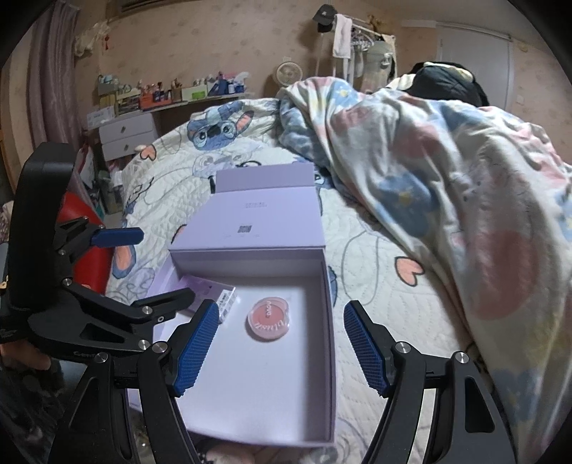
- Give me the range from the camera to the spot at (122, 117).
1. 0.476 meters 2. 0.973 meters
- 2
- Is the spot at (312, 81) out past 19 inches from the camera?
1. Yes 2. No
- 1
